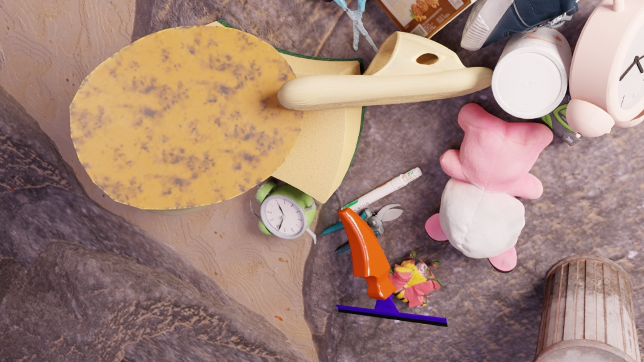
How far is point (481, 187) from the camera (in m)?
0.71
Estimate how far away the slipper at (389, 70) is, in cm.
67.9
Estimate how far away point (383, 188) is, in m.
0.84
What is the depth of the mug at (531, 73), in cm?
65.7
